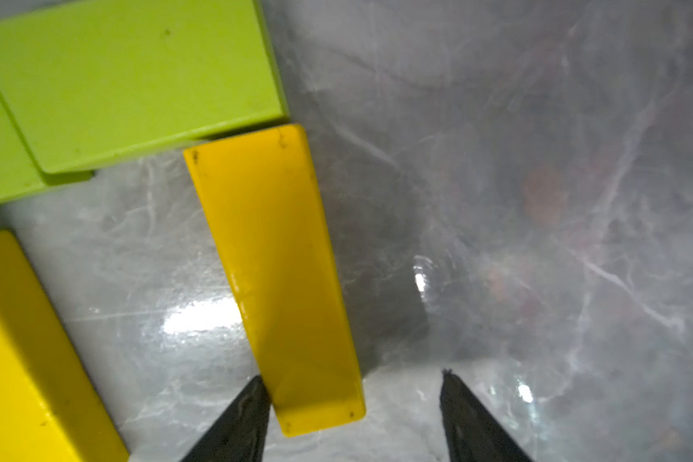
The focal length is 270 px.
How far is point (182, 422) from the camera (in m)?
0.107
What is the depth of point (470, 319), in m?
0.103
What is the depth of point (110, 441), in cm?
10.1
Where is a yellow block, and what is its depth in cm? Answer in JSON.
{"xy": [252, 172], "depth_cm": 6.9}
